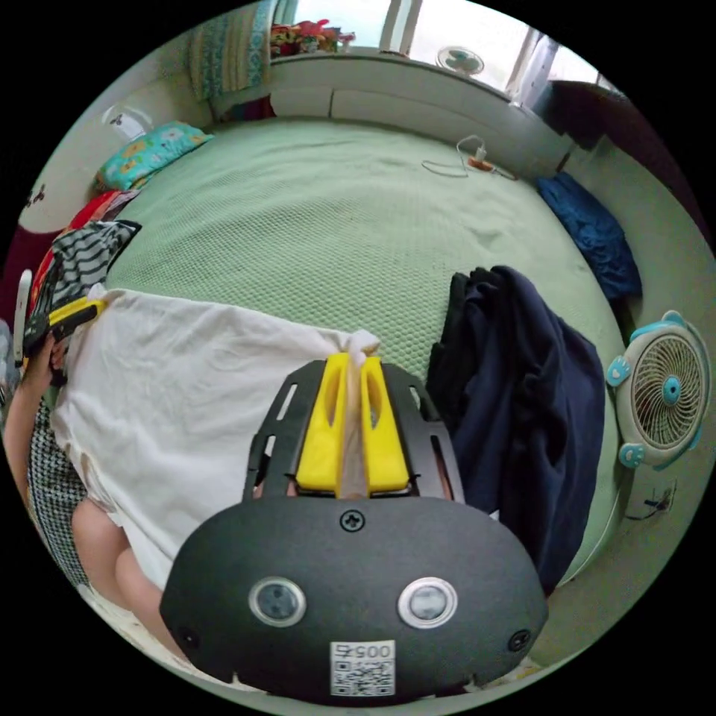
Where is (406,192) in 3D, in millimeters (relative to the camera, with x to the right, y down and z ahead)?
(84, -316, 302)

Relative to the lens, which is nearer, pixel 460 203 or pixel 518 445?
pixel 518 445

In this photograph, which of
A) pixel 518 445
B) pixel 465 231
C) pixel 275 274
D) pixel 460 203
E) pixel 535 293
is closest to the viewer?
pixel 518 445

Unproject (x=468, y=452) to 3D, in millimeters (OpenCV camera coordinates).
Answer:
(63, 52, 106)

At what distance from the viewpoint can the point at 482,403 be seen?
0.383 ft

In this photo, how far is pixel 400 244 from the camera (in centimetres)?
23.5

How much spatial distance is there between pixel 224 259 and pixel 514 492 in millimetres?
346

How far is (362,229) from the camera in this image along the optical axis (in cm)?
23.4

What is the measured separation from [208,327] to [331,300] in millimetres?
124

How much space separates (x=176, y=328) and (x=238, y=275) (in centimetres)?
9.1

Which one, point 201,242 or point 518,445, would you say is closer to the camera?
point 518,445

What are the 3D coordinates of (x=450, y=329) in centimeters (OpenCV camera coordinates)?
(7.9, -3.0, 17.2)

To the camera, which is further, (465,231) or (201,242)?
(465,231)

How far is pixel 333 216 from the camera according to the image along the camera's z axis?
238 mm

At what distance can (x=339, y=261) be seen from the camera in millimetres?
210

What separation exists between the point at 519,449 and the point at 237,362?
0.218 m

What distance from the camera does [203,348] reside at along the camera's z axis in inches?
6.52

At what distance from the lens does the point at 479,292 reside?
0.524 feet

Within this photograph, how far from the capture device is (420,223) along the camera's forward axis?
262 millimetres

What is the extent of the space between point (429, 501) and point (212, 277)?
27.9 centimetres

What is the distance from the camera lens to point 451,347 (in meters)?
0.162

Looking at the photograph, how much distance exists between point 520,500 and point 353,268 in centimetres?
24.1

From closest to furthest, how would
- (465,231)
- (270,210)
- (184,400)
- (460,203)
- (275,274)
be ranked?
(184,400) → (275,274) → (270,210) → (465,231) → (460,203)
